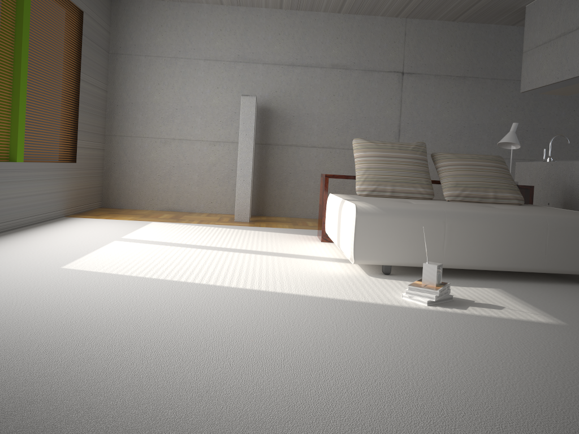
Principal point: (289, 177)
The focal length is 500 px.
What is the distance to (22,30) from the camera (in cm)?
486

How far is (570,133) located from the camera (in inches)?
307

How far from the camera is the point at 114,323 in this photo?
91.1 inches

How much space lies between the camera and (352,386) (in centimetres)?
179

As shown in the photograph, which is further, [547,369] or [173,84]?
[173,84]

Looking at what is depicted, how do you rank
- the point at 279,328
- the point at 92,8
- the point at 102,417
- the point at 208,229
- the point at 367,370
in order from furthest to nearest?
the point at 92,8 > the point at 208,229 > the point at 279,328 > the point at 367,370 > the point at 102,417

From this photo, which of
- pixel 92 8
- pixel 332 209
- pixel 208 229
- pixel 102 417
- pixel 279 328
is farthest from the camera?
pixel 92 8

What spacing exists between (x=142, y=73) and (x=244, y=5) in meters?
1.84

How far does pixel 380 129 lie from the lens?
7667 millimetres

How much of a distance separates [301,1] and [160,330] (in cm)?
590

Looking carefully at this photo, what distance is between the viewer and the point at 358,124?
25.1 feet

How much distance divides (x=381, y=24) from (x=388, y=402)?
6.79 m

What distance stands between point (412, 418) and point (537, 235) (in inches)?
103

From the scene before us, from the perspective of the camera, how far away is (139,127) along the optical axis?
750cm

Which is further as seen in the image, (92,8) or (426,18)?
(426,18)

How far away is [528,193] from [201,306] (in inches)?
161

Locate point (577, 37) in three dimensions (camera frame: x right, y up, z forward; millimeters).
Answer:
(3242, 1580, 5636)

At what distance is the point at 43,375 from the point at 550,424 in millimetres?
1692

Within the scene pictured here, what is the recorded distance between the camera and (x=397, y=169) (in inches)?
197

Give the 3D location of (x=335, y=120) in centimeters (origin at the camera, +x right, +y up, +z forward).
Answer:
(69, 86, 763)

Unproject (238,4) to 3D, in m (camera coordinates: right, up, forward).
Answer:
(-0.76, 2.57, 7.46)

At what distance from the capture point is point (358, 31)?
300 inches

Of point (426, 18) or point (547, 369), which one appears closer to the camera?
point (547, 369)
